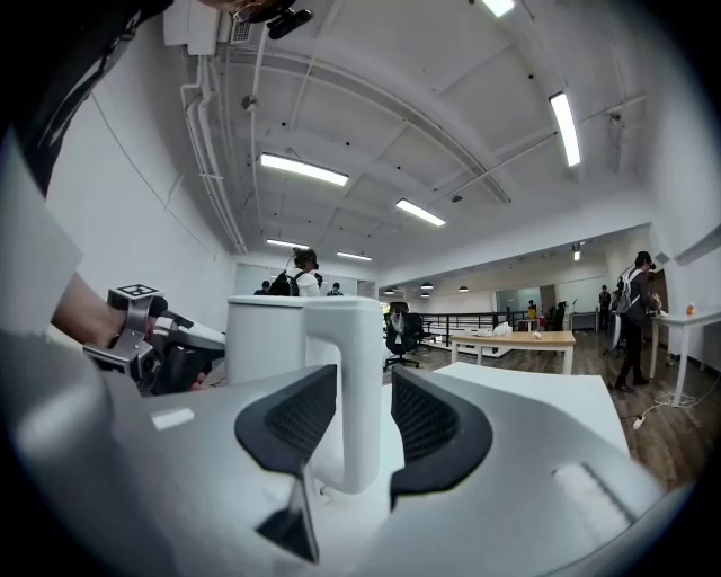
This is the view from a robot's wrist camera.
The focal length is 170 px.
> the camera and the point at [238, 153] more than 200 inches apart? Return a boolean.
false
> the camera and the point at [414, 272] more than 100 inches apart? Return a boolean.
true
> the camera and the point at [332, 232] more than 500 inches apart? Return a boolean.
false
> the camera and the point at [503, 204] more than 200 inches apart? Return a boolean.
false
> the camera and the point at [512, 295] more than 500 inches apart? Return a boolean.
false
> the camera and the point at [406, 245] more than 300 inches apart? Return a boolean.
false
